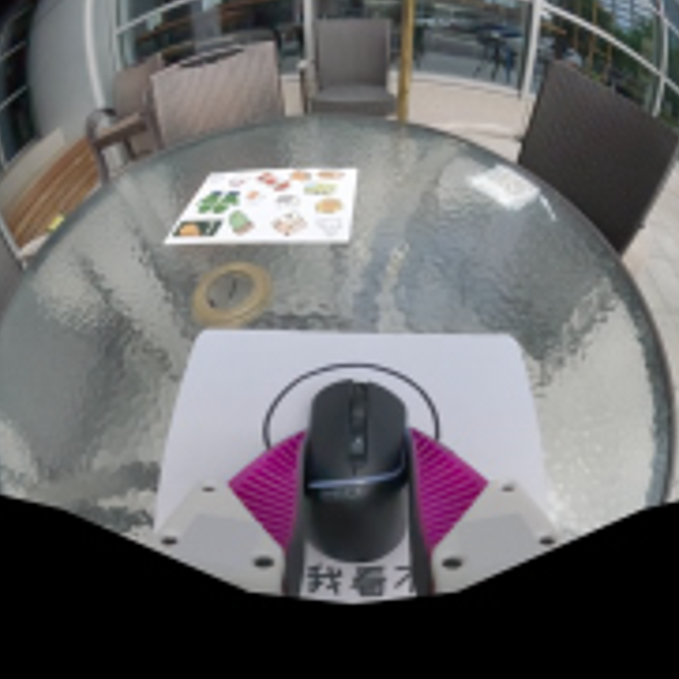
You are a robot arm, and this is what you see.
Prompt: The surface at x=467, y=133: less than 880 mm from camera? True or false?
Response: false

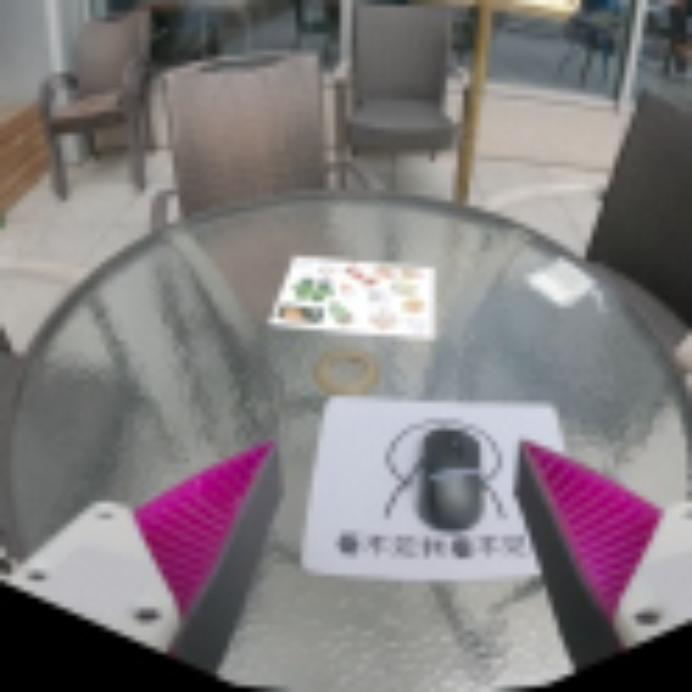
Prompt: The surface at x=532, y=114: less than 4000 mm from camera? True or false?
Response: true

